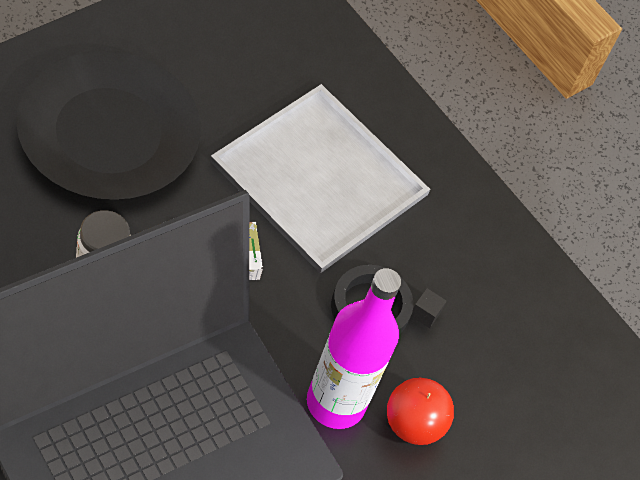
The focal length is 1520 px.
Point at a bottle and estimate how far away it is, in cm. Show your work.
Location: (355, 355)
Edge pixels: (329, 334), (388, 361)
Size in the image = sqrt((388 - 329)^2 + (361 - 334)^2) = 65 px
Real size ≈ 7.5 cm
Depth = focal length * real size / size in the image = 1520 * 7.5 / 65 = 175.4 cm
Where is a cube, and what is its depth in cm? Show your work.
Location: (428, 308)
Edge pixels: (419, 321), (437, 295)
Size in the image = sqrt((437 - 419)^2 + (321 - 295)^2) = 32 px
Real size ≈ 4.2 cm
Depth = focal length * real size / size in the image = 1520 * 4.2 / 32 = 199.5 cm
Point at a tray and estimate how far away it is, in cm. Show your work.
Location: (320, 177)
Edge pixels: (265, 120), (375, 232)
Size in the image = sqrt((375 - 265)^2 + (232 - 120)^2) = 157 px
Real size ≈ 22.4 cm
Depth = focal length * real size / size in the image = 1520 * 22.4 / 157 = 216.9 cm
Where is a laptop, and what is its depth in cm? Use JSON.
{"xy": [150, 365], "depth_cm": 186.6}
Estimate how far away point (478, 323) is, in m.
1.995
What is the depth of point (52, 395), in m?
1.799
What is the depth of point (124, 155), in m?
2.032
